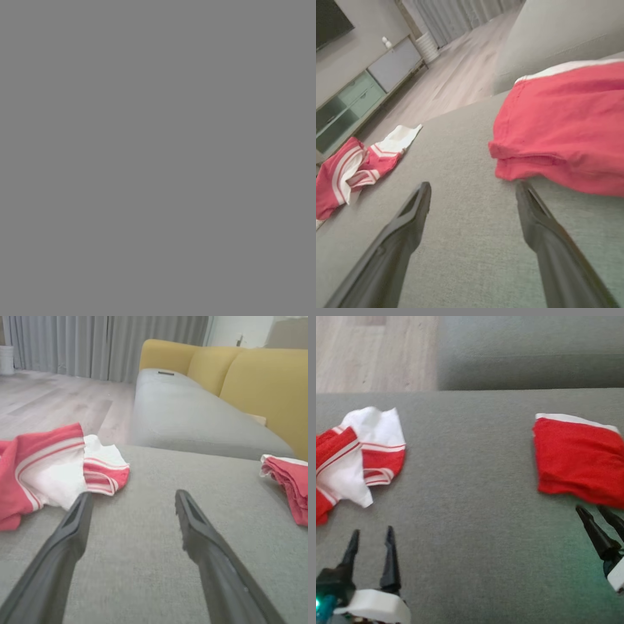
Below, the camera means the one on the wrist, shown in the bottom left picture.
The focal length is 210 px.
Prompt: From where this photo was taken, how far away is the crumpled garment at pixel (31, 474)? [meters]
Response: Somewhere near 0.259m.

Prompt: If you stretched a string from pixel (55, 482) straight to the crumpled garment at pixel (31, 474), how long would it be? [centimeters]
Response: Somewhere around 4.3cm.

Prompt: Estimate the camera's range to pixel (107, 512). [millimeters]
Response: 266mm from the camera.

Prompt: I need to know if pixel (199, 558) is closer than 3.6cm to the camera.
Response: nope

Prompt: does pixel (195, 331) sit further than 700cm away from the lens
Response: nope

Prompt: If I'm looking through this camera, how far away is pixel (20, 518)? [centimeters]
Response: About 23.4cm from the camera.

